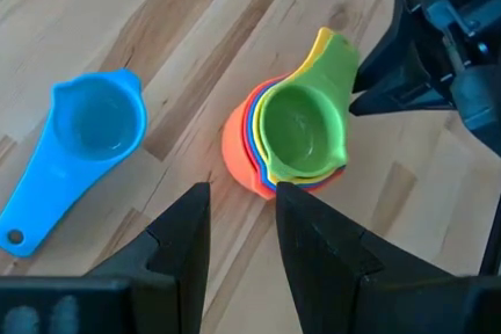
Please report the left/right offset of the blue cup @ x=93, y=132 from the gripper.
About 9.8 centimetres left, I think.

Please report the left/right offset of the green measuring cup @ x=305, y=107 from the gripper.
About 5.7 centimetres right, I think.

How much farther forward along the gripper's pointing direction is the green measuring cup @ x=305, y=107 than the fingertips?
About 17.0 centimetres.

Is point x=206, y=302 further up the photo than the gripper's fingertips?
No.

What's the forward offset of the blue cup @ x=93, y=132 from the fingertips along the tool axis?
15.9 centimetres.

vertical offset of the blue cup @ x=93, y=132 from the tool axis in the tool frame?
Move the gripper 3.6 centimetres down.

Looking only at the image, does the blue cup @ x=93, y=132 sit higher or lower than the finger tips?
In the image, the blue cup @ x=93, y=132 appears higher than the finger tips.

